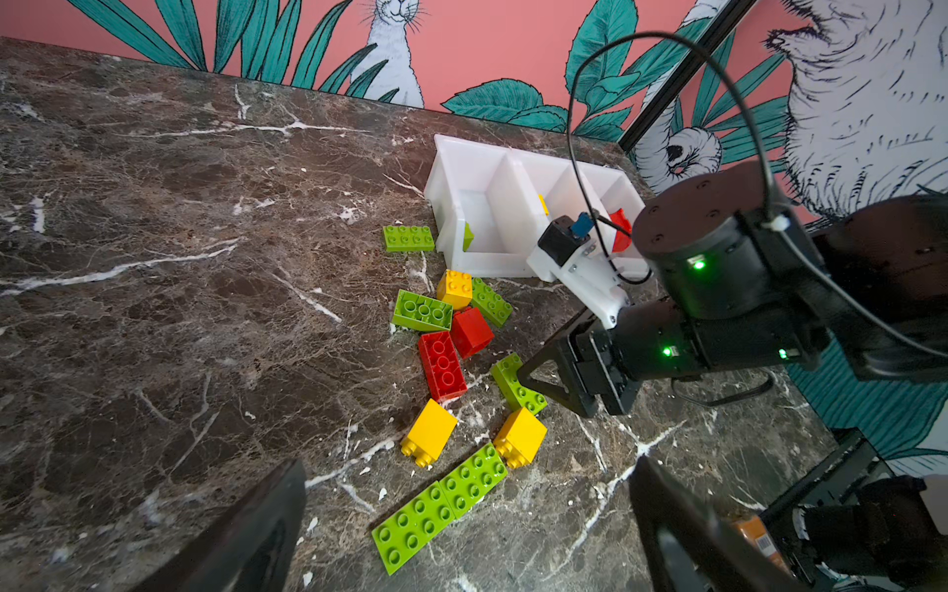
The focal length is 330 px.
To align with the gripper, the yellow lego at pixel (422, 445) must be shifted in the image frame to the right.
To line up with the gripper, the green brick at pixel (521, 397) should be shifted sideways, as seen in the image, to the left.
The vertical direction in the picture that takes the yellow brick at pixel (455, 290) to the yellow lego at pixel (422, 445) is down.
Measured along the camera's axes, the move that sends the green brick at pixel (521, 397) to where the yellow brick at pixel (455, 290) is comes to 71 mm left, 107 mm up and 19 mm forward.
